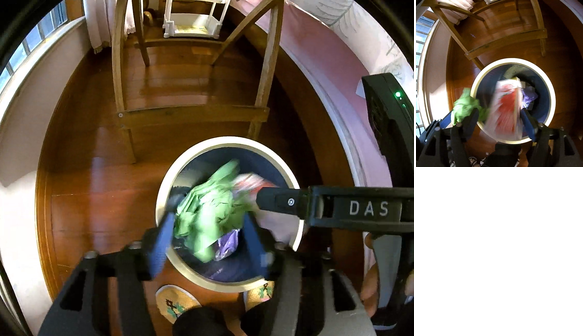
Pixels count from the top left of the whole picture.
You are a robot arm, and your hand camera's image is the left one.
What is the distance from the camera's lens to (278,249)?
7.8 centimetres

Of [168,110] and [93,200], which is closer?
[168,110]

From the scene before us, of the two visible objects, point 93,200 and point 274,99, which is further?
point 274,99

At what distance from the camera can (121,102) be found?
282 millimetres

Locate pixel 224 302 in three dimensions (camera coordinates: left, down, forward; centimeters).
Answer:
(-5.2, 36.7, 34.7)

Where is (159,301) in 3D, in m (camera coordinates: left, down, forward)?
(0.124, 0.335, 0.307)

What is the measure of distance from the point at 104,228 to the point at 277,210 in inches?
16.96

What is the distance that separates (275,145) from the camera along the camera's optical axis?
1.806 feet

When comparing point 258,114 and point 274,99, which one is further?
point 274,99

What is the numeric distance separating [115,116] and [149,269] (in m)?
0.330

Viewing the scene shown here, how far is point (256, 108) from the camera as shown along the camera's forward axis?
1.242 feet

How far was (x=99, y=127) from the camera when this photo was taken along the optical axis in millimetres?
433

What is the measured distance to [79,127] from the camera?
0.415 metres

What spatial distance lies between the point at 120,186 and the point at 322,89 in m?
0.654

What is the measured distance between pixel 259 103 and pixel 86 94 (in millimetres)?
660

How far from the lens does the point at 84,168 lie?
1.260 ft

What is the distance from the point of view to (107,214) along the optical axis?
366 millimetres

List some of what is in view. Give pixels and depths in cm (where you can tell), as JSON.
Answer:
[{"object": "cream-rimmed bin", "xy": [168, 181], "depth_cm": 18.6}, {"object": "blurred green wrapper", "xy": [207, 219]}, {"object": "wooden floor", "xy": [103, 181], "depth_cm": 38.9}]
